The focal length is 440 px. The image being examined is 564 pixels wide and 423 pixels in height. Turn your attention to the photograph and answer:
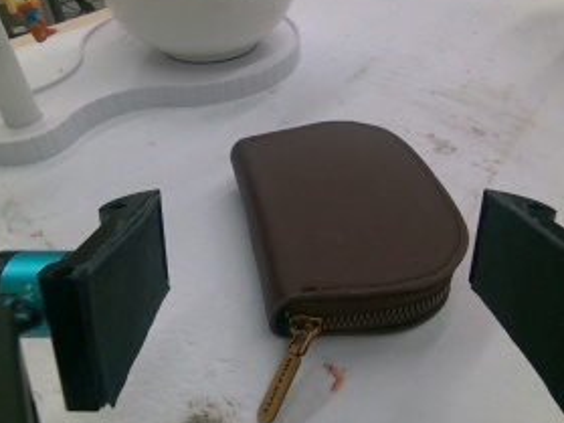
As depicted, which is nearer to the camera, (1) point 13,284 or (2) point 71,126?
(1) point 13,284

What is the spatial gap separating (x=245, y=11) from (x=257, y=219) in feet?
0.511

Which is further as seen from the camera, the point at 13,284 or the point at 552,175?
the point at 552,175

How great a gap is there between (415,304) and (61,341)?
0.127 m

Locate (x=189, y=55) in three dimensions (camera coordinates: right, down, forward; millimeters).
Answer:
(-63, -106, 298)

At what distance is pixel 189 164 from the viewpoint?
0.252m

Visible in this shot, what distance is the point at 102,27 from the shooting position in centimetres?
36.5

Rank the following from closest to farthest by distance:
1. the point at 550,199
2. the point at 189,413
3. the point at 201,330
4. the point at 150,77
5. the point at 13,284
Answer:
the point at 13,284 → the point at 189,413 → the point at 201,330 → the point at 550,199 → the point at 150,77

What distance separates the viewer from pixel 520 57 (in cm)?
36.1

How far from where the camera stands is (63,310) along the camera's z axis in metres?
0.067

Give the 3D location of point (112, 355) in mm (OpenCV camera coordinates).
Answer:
(-29, 25, 75)

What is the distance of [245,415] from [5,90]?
21.7 centimetres

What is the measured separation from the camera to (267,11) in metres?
0.287

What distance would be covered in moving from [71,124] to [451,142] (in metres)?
0.232

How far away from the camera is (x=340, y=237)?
173 mm

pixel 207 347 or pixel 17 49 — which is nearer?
pixel 207 347

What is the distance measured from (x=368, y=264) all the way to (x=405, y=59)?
0.249 metres

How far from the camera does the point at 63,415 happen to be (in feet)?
0.487

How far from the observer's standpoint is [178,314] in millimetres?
178

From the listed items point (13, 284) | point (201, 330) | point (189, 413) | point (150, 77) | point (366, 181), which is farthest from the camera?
point (150, 77)

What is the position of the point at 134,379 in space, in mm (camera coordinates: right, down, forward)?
(-53, 61, 158)

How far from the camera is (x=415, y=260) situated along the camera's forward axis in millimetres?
166

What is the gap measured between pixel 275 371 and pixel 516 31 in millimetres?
392
